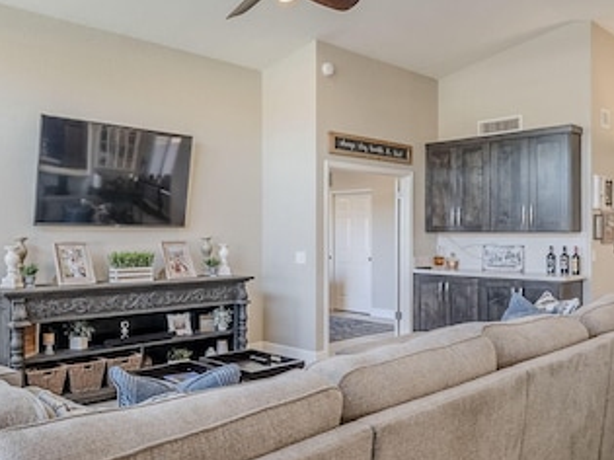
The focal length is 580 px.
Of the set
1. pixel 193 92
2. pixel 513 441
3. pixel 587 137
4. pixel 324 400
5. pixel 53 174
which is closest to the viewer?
pixel 324 400

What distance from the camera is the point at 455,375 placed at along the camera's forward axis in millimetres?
2182

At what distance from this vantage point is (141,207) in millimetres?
5062

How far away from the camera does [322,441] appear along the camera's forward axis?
155 cm

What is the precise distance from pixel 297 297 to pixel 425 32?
3.00 m

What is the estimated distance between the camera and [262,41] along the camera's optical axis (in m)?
5.65

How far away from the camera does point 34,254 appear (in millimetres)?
4378

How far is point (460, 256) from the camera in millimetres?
7482

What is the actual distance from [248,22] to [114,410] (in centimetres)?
453

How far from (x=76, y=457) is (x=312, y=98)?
514 cm

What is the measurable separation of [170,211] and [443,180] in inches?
139

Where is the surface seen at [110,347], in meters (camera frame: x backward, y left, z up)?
(-4.45, 1.59, -0.95)

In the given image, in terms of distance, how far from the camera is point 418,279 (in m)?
7.23

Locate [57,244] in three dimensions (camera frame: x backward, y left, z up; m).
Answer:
(-4.47, 2.05, -0.12)

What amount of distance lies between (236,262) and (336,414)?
440 centimetres

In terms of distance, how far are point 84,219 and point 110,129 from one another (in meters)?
0.81

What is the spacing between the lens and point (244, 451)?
1.40 metres

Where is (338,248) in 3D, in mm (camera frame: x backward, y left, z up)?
(-9723, -433, -299)

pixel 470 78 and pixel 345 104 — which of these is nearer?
pixel 345 104

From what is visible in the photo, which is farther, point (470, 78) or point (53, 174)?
point (470, 78)

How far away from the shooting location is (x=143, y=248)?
5.15 m

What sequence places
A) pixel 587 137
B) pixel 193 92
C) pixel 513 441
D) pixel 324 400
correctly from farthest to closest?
1. pixel 587 137
2. pixel 193 92
3. pixel 513 441
4. pixel 324 400

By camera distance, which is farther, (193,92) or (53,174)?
(193,92)
